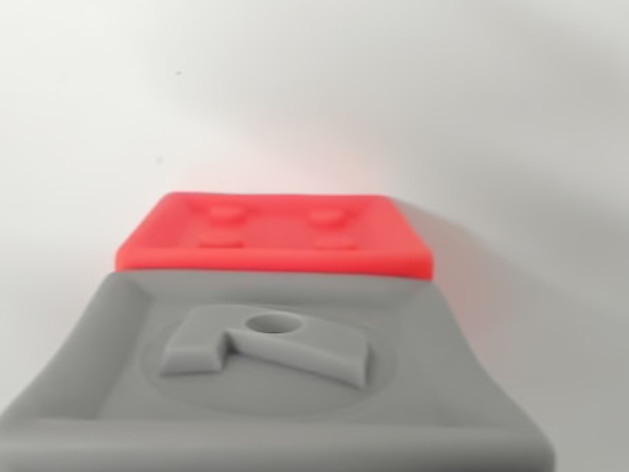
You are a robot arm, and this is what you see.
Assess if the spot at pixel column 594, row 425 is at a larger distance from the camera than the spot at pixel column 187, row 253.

Yes

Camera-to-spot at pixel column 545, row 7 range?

6.1 inches

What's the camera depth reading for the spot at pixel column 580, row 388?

6.9 inches

